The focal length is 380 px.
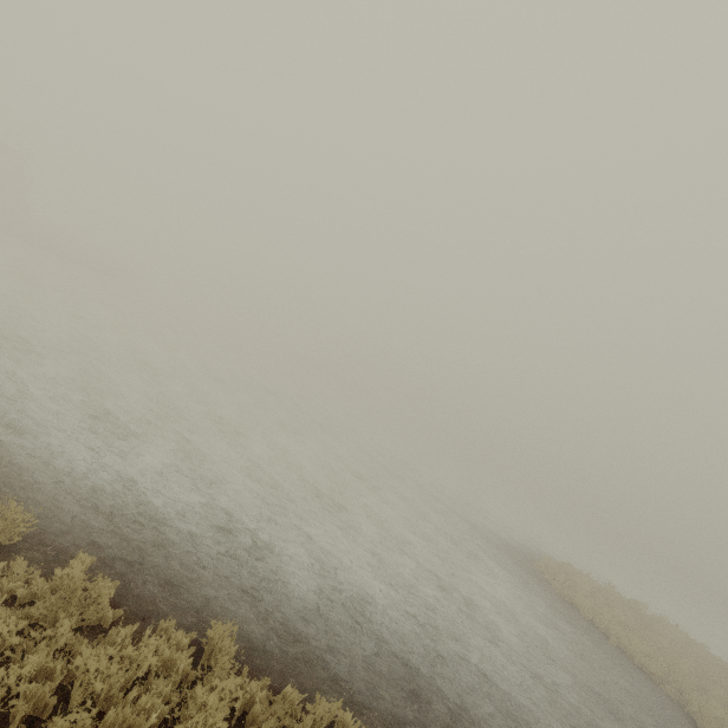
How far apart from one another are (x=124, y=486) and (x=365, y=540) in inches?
286

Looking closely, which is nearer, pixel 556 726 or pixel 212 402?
pixel 556 726

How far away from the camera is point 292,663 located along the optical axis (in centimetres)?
613

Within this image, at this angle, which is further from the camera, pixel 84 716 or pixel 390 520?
pixel 390 520

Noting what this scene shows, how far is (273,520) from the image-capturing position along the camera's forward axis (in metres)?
10.3

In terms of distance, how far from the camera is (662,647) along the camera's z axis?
16217 millimetres

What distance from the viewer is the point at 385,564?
11327 mm

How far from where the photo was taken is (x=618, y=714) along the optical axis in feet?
33.0

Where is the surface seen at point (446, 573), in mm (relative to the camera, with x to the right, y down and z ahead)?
(2836, 7283, 12985)

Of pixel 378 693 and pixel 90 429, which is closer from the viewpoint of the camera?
pixel 378 693

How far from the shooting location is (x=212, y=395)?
739 inches

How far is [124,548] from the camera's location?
6.57m

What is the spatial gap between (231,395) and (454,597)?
1455cm

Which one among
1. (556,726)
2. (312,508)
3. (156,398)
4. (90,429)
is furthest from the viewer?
(156,398)

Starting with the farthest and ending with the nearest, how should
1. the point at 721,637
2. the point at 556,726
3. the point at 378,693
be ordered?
the point at 721,637, the point at 556,726, the point at 378,693

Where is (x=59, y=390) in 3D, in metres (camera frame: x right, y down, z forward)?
(-8.82, 0.80, 10.94)

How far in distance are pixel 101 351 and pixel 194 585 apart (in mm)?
13474

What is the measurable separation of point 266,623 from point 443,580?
7.59 metres

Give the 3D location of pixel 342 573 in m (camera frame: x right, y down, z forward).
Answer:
(-0.56, 5.36, 9.56)

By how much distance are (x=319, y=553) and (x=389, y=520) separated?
5755 mm

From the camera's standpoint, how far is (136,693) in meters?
4.23
